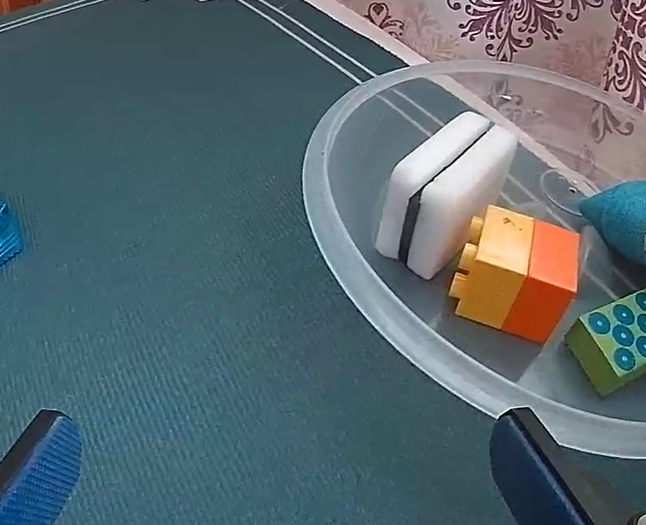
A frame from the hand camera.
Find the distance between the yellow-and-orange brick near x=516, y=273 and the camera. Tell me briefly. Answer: Close to 17.5 centimeters.
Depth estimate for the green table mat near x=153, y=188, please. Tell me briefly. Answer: 23.9 centimeters from the camera.
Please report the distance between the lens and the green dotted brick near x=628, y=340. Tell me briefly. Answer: Approximately 17.8 centimeters.
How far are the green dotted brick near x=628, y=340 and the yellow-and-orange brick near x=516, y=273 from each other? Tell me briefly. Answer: Looks like 5.5 centimeters.
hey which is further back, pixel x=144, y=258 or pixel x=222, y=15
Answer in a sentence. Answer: Pixel x=222, y=15 is farther.
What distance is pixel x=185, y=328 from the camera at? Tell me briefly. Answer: 18.8 centimeters, roughly.
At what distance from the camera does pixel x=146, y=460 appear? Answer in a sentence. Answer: Pixel x=146, y=460 sits about 15.3 centimeters away.
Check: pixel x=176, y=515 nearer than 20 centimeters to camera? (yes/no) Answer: yes
